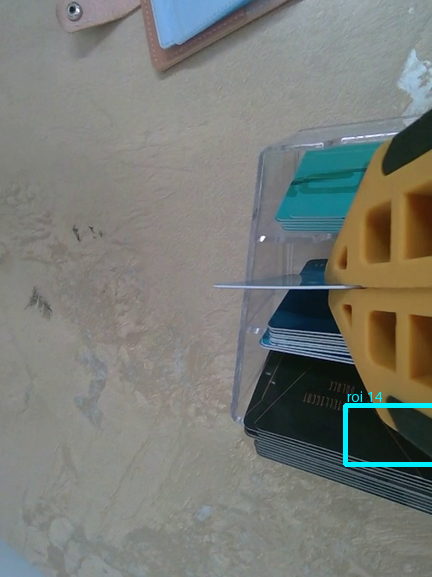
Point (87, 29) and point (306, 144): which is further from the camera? The more distant is point (87, 29).
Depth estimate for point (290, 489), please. 0.192m.
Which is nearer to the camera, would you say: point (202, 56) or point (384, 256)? point (384, 256)
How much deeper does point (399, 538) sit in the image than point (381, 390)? About 0.101m.
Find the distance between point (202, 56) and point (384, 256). approx 0.170m
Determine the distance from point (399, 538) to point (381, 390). About 0.153m, straight-line.
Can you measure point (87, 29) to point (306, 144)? Around 0.171m, point to point.
